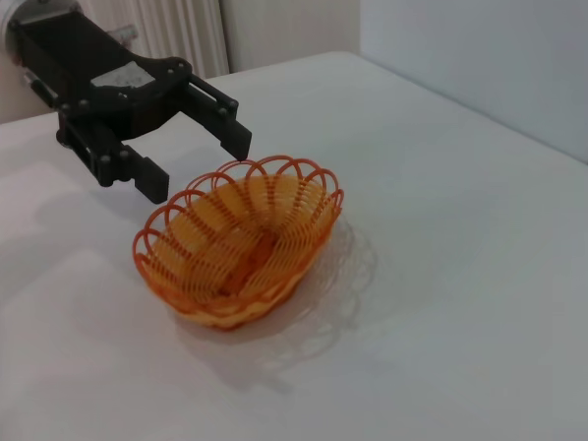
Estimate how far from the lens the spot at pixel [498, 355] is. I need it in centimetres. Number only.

35.9

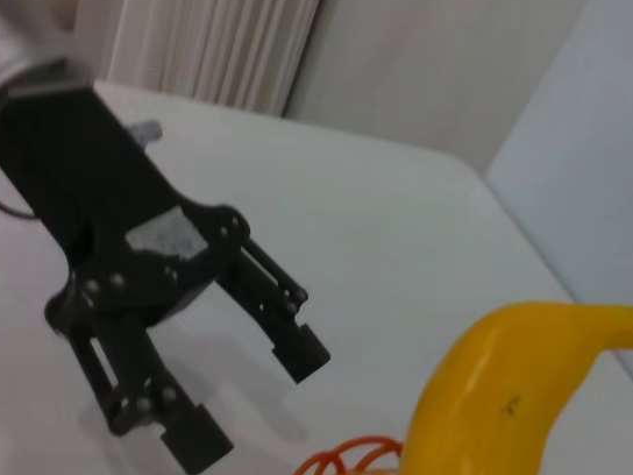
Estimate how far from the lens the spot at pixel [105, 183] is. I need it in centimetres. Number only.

26.3

